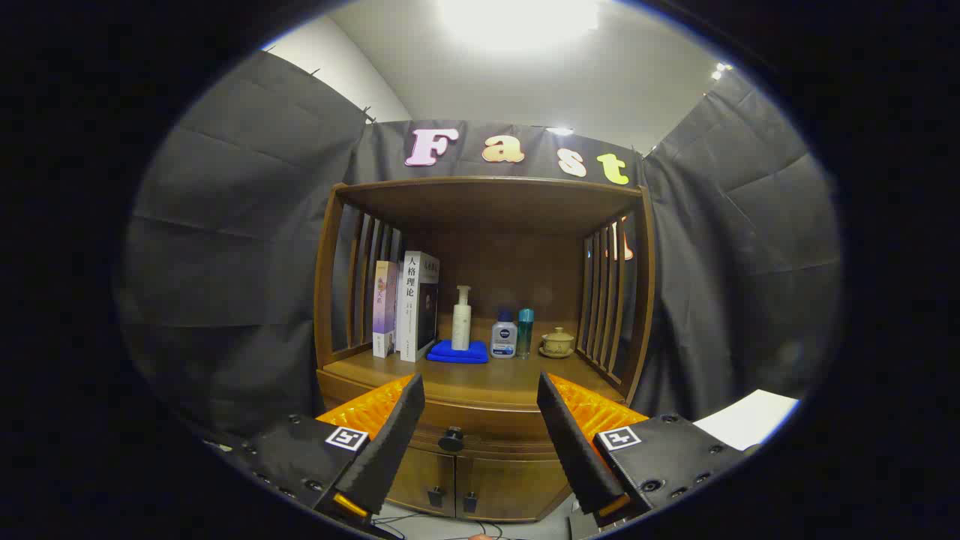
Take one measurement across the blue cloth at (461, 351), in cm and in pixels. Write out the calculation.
Physical size ≈ 12.5 cm
Opposite edges: (430, 351), (486, 352)
Size in the image = √((486 − 430)² + (352 − 351)²) = 56 px
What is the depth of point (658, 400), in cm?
74.3
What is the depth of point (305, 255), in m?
0.80
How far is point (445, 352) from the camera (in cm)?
51.0
